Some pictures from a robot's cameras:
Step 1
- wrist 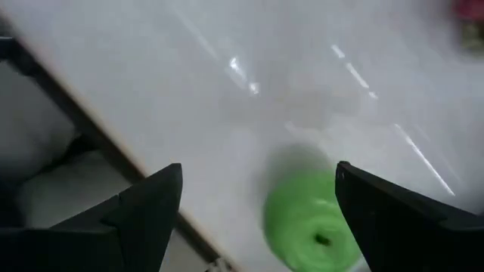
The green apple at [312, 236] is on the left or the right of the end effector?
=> right
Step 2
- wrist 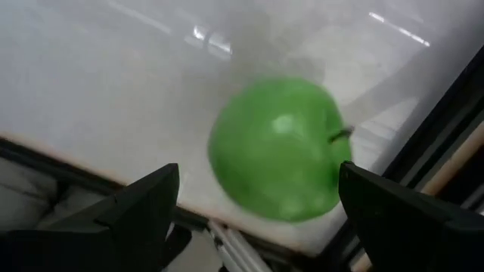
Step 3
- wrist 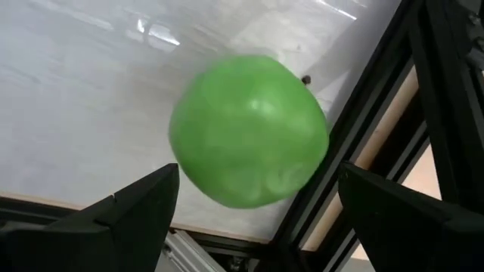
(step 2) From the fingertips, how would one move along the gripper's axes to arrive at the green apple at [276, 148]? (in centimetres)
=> 0.5 cm to the right, 1.2 cm up and 0.4 cm forward
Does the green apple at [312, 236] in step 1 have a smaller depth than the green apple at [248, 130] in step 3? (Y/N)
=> N
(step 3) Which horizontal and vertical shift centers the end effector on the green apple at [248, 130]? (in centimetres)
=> 0.7 cm to the left and 2.1 cm up
